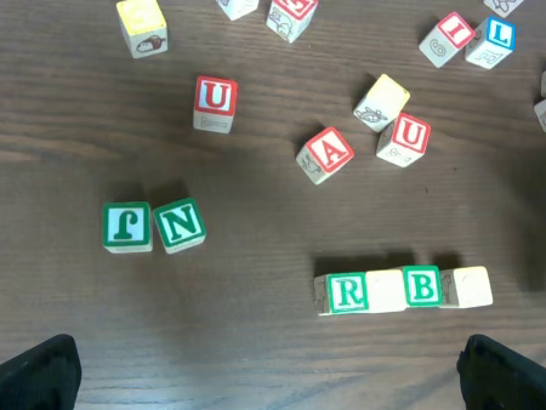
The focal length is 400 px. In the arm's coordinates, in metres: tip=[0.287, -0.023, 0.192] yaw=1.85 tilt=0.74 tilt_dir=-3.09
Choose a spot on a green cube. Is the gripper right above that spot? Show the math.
Green cube: pixel (126, 228)
Going straight down, the gripper lands at: (207, 334)
Error right in the picture ≈ -0.059 m
Error up in the picture ≈ 0.068 m
Picture right, in the arm's axes = (cos(yaw), sin(yaw)) = (cos(1.85), sin(1.85)) = (-0.276, 0.961)
Picture up, in the arm's axes = (-sin(yaw), cos(yaw)) = (-0.961, -0.276)
Move = error right · picture right + error up · picture up = -0.059 · (-0.276, 0.961) + 0.068 · (-0.961, -0.276) = (-0.049, -0.075) m
New position = tip + move = (0.287, -0.023) + (-0.049, -0.075) = (0.238, -0.098) m
Length of the move = √((-0.049)² + (-0.075)²) = 0.090 m
Lined up (within 0.02 m)? 0.090 ≥ 0.02, so no
